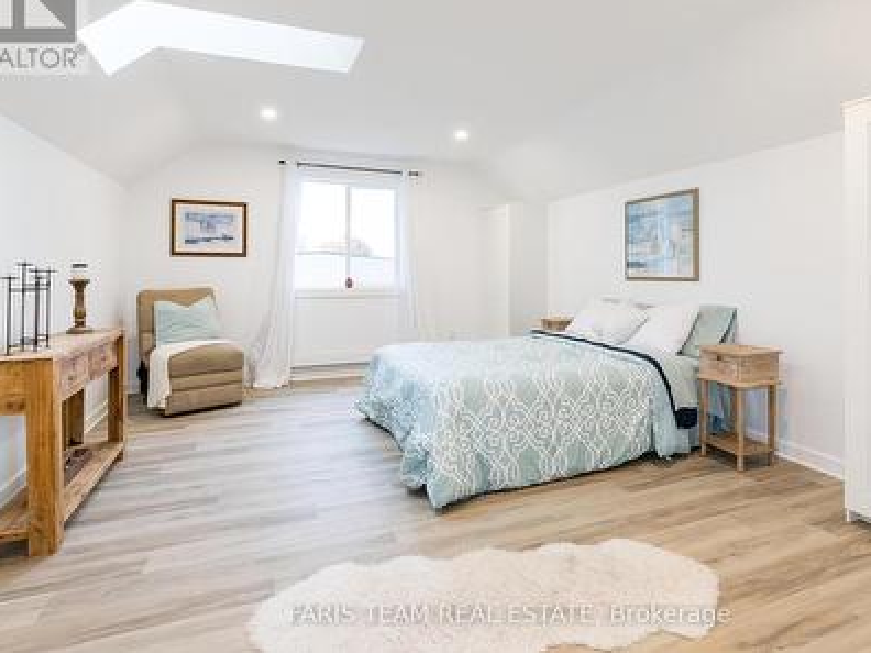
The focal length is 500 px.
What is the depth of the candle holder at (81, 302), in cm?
287.9
